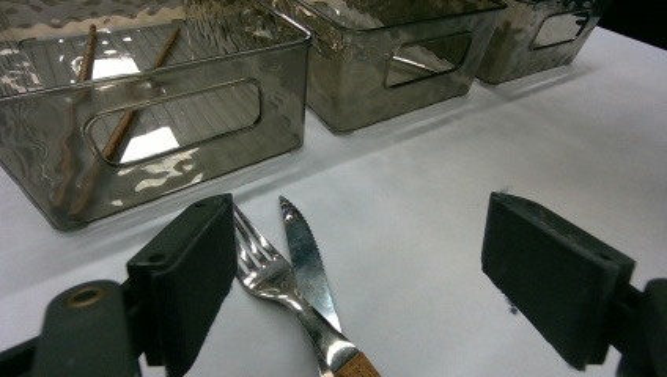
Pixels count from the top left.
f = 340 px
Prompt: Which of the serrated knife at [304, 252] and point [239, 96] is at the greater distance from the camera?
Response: point [239, 96]

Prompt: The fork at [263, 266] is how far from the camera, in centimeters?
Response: 17 cm

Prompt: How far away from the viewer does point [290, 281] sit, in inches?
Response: 6 in

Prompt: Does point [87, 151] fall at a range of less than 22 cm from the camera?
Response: yep

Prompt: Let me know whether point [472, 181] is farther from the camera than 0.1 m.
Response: yep

